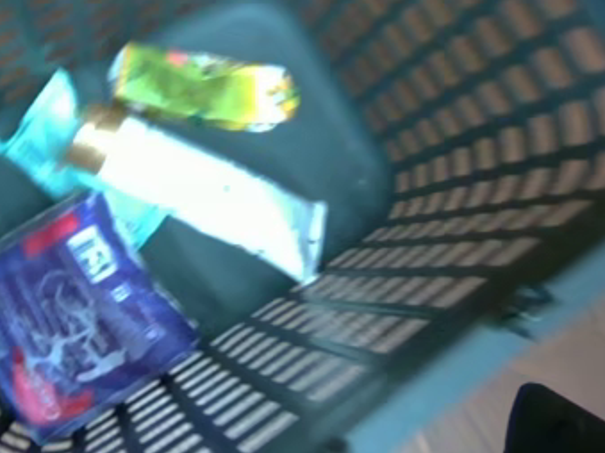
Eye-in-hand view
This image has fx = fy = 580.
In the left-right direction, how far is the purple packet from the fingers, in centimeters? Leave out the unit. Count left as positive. 9.2
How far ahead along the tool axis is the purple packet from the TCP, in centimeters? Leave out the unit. 22.3
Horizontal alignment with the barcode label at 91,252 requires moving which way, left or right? left
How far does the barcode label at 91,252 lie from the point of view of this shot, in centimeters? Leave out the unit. 37.0
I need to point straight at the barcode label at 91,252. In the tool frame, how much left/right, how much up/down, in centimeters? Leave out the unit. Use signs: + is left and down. 8.1, 11.3
